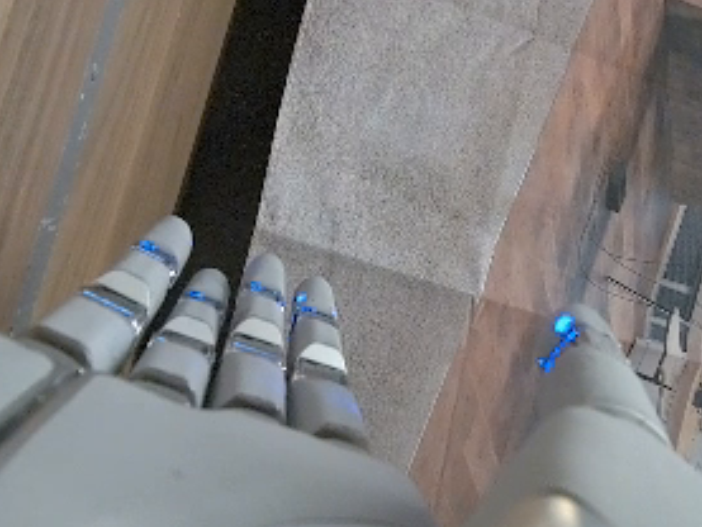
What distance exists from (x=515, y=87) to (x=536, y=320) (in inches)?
7.35

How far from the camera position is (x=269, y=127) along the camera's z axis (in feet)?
1.57

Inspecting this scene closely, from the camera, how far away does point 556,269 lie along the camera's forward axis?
1.587ft

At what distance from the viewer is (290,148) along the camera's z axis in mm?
454

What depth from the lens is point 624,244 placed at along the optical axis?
49.4 cm

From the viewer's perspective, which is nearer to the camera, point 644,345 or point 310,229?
point 310,229

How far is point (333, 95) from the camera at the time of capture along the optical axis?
463 mm

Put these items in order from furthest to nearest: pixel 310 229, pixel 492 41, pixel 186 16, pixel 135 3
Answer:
pixel 492 41
pixel 310 229
pixel 186 16
pixel 135 3

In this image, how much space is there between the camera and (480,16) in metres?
0.48

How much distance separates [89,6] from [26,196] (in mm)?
73

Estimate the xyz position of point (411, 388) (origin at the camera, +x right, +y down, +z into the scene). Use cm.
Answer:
(5.0, 9.6, 45.9)

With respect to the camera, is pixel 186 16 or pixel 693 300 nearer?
pixel 186 16

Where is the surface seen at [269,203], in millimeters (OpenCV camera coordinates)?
(-64, -43, 445)

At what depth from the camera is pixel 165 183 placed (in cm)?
41.3

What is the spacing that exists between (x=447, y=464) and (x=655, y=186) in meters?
0.29

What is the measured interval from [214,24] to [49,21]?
254 millimetres

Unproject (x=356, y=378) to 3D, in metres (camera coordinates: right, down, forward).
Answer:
(0.004, 0.087, 0.453)

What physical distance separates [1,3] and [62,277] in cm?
13.0

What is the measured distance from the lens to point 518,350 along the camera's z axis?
474 millimetres

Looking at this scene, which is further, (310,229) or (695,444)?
(695,444)

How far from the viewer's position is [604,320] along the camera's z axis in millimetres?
488

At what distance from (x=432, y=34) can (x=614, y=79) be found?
17.0cm

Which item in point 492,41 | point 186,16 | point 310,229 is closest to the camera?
point 186,16
